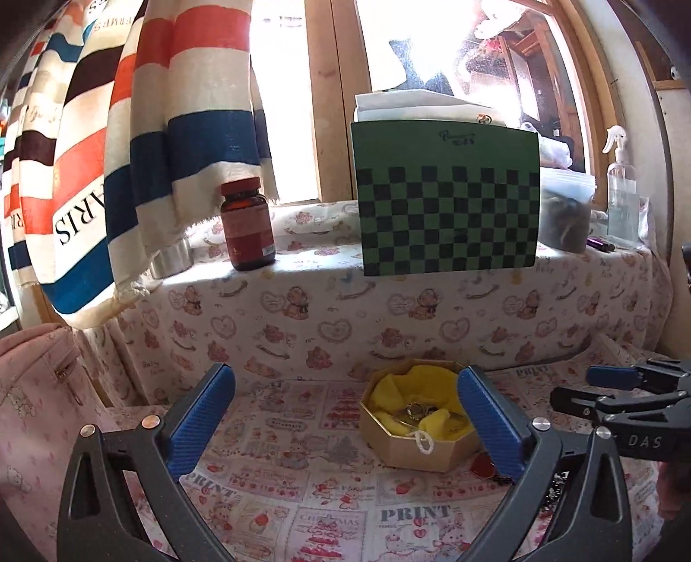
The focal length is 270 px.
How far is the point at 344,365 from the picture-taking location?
0.299 metres

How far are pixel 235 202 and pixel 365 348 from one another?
0.216m

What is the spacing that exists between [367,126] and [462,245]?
128 mm

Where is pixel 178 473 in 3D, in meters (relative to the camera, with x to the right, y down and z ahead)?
(-0.050, 0.055, 0.053)

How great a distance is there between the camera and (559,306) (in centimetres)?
25.2

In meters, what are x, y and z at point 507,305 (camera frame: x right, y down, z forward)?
(0.184, 0.019, 0.257)

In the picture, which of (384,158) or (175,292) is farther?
(175,292)

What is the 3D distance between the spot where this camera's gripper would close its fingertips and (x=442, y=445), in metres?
0.114

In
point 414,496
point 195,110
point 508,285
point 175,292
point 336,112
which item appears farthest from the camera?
point 336,112

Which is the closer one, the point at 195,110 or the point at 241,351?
the point at 195,110

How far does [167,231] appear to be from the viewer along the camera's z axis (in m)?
0.207

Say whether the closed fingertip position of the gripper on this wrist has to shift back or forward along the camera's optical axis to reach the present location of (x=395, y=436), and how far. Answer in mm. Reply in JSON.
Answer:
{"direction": "forward", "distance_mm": 43}

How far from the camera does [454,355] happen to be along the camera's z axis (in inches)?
11.34

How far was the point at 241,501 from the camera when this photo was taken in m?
0.155

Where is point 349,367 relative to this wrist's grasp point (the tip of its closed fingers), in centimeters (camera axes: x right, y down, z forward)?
(0.7, 5.7, 16.9)

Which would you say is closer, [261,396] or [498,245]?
[498,245]

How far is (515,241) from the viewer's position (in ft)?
0.681

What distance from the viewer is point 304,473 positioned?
7.56 inches

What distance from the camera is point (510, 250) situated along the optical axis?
0.212m

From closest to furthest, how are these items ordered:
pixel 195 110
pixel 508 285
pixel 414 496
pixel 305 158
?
pixel 414 496 → pixel 195 110 → pixel 508 285 → pixel 305 158

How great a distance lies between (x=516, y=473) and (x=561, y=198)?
333mm

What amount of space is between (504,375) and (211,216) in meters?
0.392

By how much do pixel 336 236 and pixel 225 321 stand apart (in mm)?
178

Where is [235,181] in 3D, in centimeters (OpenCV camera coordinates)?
(-11.7, -11.6, 25.3)

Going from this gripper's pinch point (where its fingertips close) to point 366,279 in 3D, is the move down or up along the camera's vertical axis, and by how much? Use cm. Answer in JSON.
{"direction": "up", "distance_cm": 4.4}

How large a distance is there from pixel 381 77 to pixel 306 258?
518 millimetres

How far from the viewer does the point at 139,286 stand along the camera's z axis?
24.0 cm
